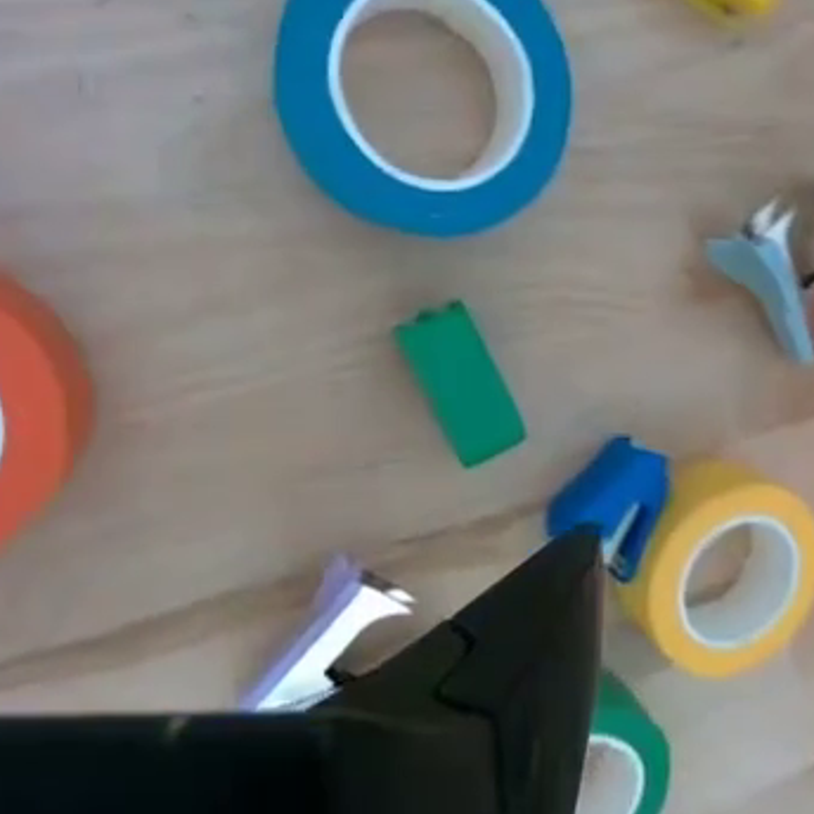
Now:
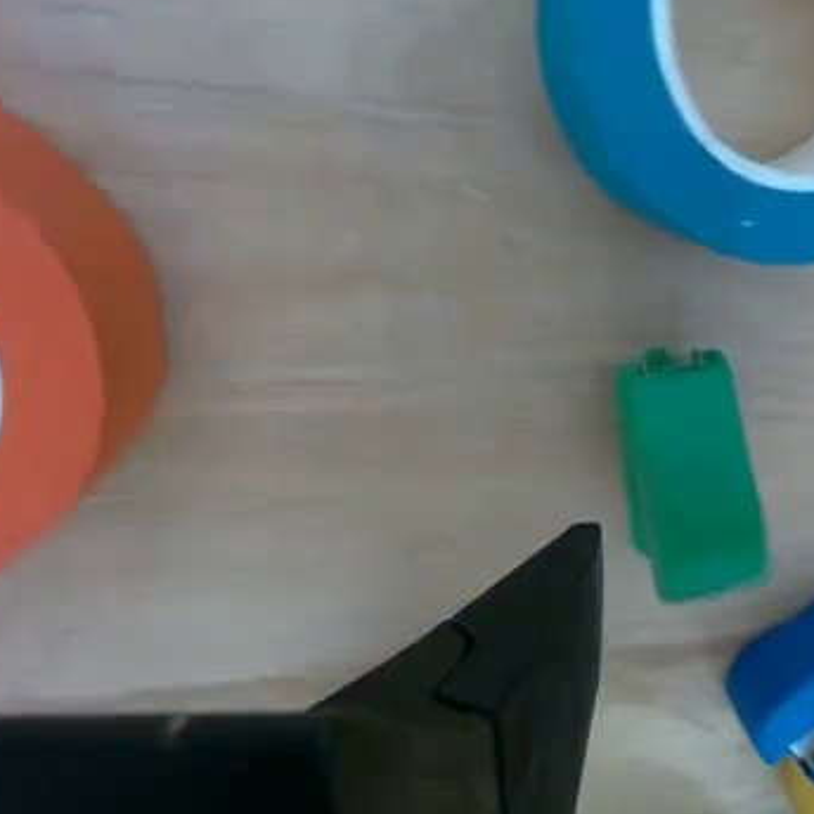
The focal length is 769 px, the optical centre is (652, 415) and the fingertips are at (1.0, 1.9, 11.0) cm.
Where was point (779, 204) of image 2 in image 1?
[452, 199]
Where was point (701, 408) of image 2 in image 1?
[457, 344]
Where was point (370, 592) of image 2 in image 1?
[273, 523]
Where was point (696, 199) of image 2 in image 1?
[400, 209]
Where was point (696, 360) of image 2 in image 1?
[445, 312]
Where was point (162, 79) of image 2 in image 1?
[49, 211]
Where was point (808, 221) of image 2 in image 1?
[474, 204]
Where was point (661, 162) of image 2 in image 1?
[370, 191]
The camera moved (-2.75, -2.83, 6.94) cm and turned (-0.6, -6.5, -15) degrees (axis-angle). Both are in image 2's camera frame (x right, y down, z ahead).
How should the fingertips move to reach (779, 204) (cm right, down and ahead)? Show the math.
Same point in image 1: (452, 199)
Lens distortion: small
With the camera's turn undone = (452, 199) rotated by (0.6, 6.5, 15) degrees = (604, 162)
Disparity in x = 604 - 779 = -175 px
Pixels from centre = 604 - 652 = -48 px
Depth = (focal length · move right - pixels from centre · move ahead) / disparity = (769 · (-2.75) - (-48) · 6.94) / (-175) = (-2114.75 - (-333.12)) / (-175) = -1781.63 / (-175) = 10.2 cm
Right of the camera = (x - centre x) · depth / focal length = (779 - 652) · 10.2 / 769 = 1.7 cm
Down from the camera = (y - centre y) · depth / focal length = (204 - 415) · 10.2 / 769 = -2.8 cm
From the fingertips = (right, down, depth) - fingertips = (1.7, -2.8, 10.2) - (1.0, 1.9, 11.0) = (0.7, -4.7, -0.8) cm
Would closing now pinch that exact spot? no
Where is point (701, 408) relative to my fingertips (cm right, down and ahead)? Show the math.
Same point in image 1: (457, 344)
Lens distortion: small
With the camera's turn undone = (457, 344) rotated by (0.6, 6.5, 15) degrees = (572, 302)
Disparity in x = 572 - 701 = -129 px
Pixels from centre = 572 - 652 = -80 px
Depth = (focal length · move right - pixels from centre · move ahead) / disparity = (769 · (-2.75) - (-80) · 6.94) / (-129) = (-2114.75 - (-555.2)) / (-129) = -1559.55 / (-129) = 12.1 cm
Right of the camera = (x - centre x) · depth / focal length = (701 - 652) · 12.1 / 769 = 0.8 cm
Down from the camera = (y - centre y) · depth / focal length = (408 - 415) · 12.1 / 769 = -0.1 cm
From the fingertips = (right, down, depth) - fingertips = (0.8, -0.1, 12.1) - (1.0, 1.9, 11.0) = (-0.2, -2.0, 1.1) cm
Would closing now pinch that exact spot? no
